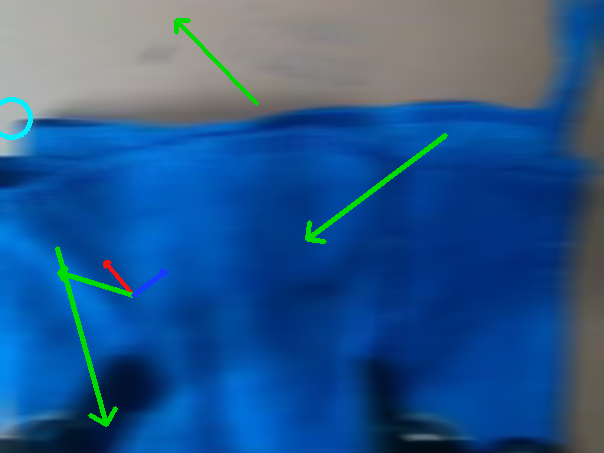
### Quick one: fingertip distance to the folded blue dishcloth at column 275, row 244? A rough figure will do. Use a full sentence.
The distance from the fingertips to the folded blue dishcloth at column 275, row 244 is 46mm.

